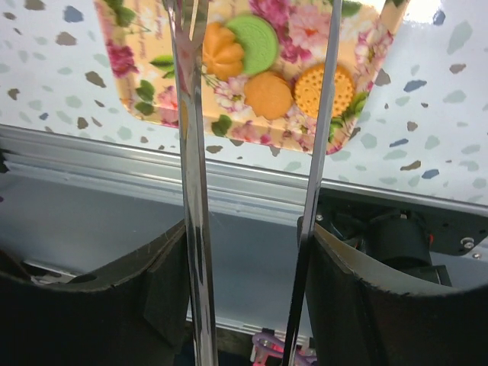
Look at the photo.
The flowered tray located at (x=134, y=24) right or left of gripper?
Left.

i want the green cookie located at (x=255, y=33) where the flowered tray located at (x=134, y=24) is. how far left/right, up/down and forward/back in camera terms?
9.6 cm left; 1.9 cm up; 2.1 cm forward.

